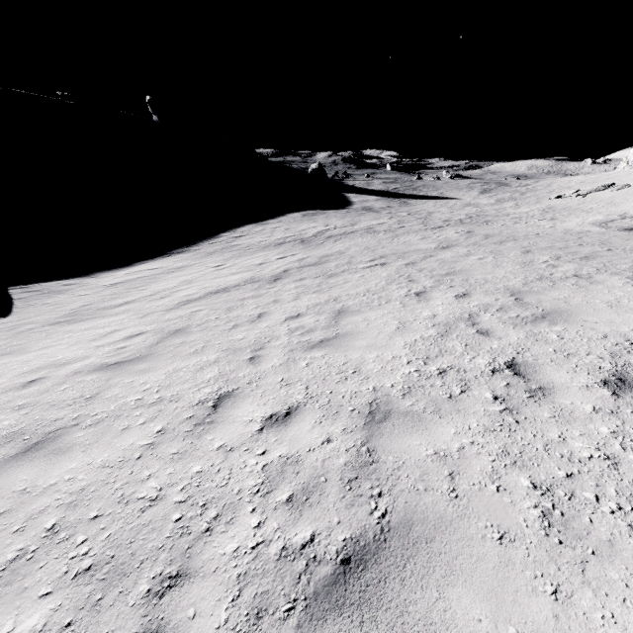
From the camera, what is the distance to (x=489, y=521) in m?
2.41

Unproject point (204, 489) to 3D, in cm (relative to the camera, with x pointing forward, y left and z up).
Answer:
(303, 107, -165)

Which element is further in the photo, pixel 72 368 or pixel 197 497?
pixel 72 368

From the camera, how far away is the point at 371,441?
3.35 m

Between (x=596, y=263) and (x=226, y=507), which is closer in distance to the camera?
(x=226, y=507)

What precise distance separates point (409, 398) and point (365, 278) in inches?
280

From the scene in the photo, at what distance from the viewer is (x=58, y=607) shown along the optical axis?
2.15 m

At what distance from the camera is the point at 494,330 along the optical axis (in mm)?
5688

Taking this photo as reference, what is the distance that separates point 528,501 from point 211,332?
6676 millimetres

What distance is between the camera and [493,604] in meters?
1.92

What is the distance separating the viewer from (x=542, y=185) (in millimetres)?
42625

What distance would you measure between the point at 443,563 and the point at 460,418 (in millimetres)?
1658

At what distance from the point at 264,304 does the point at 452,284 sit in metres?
5.40

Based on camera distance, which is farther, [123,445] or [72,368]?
[72,368]

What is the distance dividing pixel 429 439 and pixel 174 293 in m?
11.6

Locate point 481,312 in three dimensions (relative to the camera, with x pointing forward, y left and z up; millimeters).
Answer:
(6645, -3457, 93)

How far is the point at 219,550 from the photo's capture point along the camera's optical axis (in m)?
2.43

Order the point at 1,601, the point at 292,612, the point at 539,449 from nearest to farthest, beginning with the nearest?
the point at 292,612, the point at 1,601, the point at 539,449

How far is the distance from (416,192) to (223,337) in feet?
168

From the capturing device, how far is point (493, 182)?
55.3m

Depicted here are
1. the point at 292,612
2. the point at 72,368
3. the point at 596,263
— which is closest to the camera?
the point at 292,612

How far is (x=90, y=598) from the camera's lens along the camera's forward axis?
2.19 metres

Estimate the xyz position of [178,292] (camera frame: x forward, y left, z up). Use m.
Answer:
(12.55, 5.47, 0.96)
